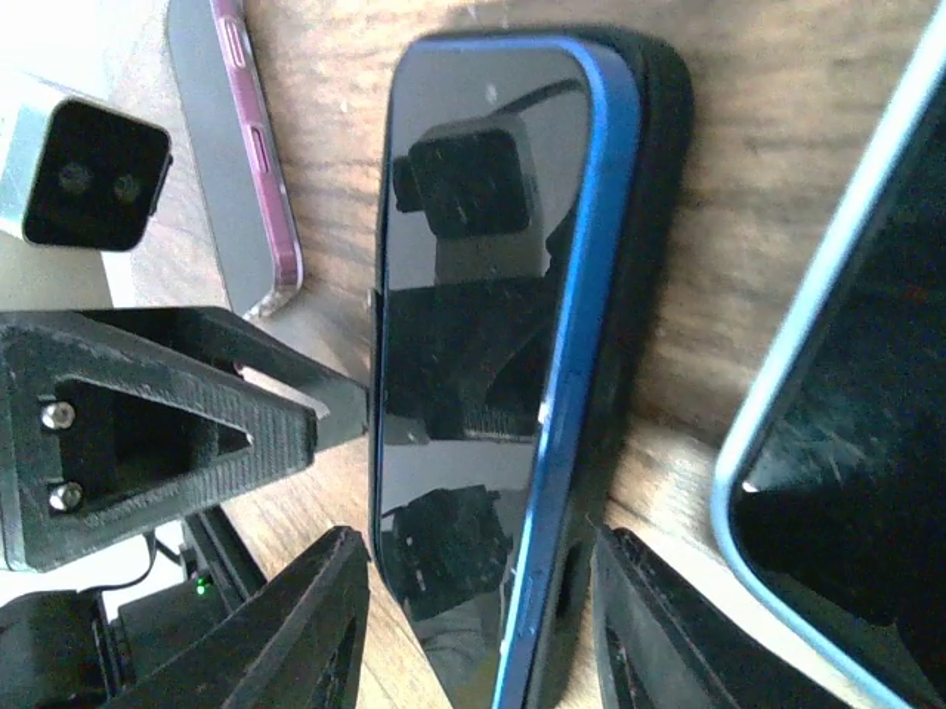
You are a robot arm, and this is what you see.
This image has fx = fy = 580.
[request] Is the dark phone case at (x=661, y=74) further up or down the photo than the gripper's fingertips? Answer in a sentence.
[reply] In the photo, the dark phone case at (x=661, y=74) appears further up.
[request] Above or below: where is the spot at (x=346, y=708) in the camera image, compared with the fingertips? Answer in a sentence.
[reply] In the camera image, the spot at (x=346, y=708) is below the fingertips.
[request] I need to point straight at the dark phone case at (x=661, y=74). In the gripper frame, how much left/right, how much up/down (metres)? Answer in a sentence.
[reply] The alignment correction needed for the dark phone case at (x=661, y=74) in the gripper frame is 0.025 m to the right and 0.073 m up.
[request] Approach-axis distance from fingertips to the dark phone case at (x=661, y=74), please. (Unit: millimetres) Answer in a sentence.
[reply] The fingertips would come level with the dark phone case at (x=661, y=74) after a forward move of 19 mm.
